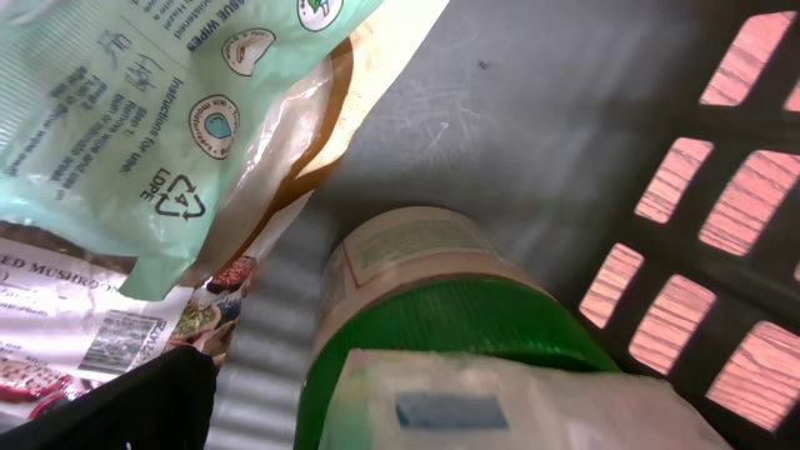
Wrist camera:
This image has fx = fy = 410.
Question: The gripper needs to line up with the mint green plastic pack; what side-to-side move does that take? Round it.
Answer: 5 cm to the left.

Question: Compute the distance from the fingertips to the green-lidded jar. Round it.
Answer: About 2 cm from the green-lidded jar.

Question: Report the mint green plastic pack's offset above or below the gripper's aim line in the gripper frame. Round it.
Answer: You need 6 cm up.

